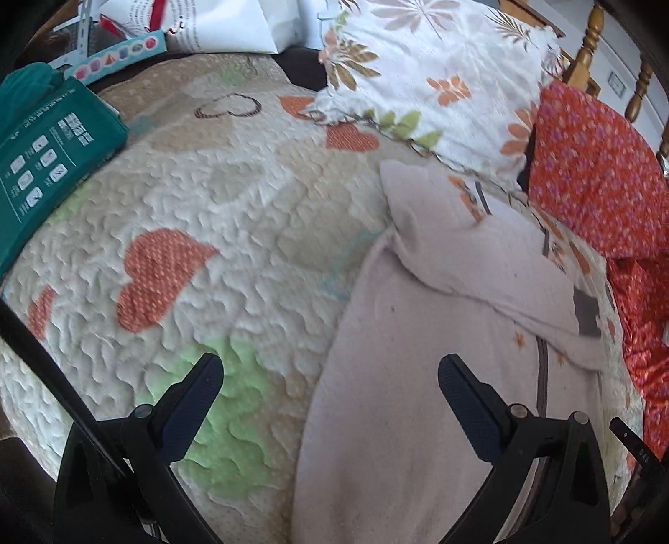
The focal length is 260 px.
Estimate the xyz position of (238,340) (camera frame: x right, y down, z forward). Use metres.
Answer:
(-0.060, 0.039, 0.157)

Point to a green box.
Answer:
(46, 168)

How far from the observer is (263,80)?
0.43 metres

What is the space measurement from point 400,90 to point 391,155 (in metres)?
0.13

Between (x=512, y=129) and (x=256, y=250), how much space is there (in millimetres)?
460

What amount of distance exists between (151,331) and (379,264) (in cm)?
18.9

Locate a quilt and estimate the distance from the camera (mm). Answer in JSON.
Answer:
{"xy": [218, 218], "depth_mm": 207}

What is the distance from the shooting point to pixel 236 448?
0.12 m

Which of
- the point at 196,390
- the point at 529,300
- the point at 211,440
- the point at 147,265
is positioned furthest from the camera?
the point at 529,300

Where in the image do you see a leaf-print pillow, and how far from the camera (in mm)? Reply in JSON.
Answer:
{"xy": [434, 78], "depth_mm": 300}

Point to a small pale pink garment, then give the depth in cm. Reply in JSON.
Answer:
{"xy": [423, 376], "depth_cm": 17.5}

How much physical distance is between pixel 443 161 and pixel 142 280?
435mm

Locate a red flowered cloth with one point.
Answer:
(593, 168)

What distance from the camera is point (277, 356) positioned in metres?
0.16

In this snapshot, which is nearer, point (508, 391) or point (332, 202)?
point (508, 391)

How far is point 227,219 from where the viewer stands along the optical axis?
0.679 ft

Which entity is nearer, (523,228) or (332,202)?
(332,202)

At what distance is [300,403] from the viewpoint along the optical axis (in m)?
0.14

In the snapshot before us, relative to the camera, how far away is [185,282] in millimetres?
165

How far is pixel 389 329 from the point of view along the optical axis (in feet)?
0.64

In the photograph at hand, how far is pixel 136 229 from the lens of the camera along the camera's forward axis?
0.18 metres

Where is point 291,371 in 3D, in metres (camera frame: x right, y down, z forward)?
(-0.025, 0.057, 0.154)
